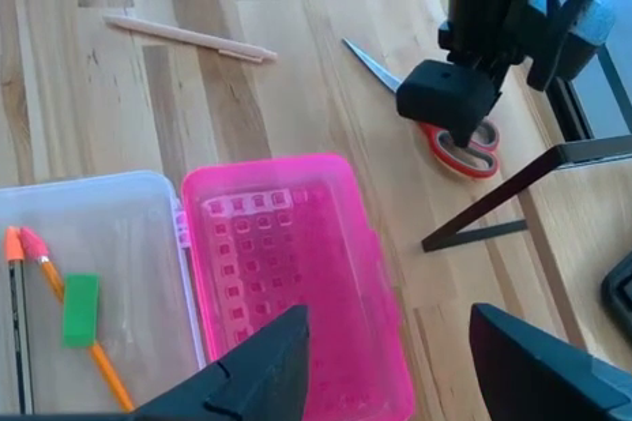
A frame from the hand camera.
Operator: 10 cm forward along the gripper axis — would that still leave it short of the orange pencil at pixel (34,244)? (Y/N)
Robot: Y.
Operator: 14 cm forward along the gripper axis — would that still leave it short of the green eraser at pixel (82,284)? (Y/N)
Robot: Y.
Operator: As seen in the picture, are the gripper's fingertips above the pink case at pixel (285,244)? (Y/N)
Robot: N.
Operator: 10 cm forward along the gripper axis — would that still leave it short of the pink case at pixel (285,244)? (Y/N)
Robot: Y.
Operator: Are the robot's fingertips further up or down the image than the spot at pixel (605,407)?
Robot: Up.
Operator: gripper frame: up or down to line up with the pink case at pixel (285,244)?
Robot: Down.
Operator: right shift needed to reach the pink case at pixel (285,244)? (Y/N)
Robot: N.
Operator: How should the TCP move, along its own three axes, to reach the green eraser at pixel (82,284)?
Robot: Left by 7.7 in / down by 2.9 in / forward by 6.9 in.
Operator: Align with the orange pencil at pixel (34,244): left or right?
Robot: Left.
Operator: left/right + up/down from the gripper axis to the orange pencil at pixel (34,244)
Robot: Left by 9.1 in / down by 1.9 in.
